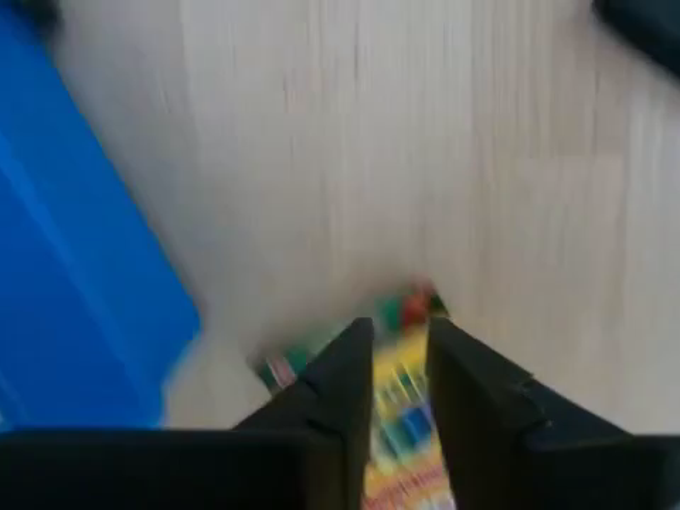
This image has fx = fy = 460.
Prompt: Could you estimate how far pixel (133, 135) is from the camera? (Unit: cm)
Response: 16.2cm

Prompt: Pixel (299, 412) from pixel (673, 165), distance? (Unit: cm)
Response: 13.8cm

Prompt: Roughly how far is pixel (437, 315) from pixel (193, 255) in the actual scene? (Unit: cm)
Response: 8.7cm

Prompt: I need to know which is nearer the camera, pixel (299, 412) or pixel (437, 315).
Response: Pixel (299, 412)

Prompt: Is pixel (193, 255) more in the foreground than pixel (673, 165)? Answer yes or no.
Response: No

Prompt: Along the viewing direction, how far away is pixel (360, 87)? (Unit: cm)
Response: 14.7cm

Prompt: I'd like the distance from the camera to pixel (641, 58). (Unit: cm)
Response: 13.2cm

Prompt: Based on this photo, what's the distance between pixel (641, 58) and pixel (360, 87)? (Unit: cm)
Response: 8.4cm

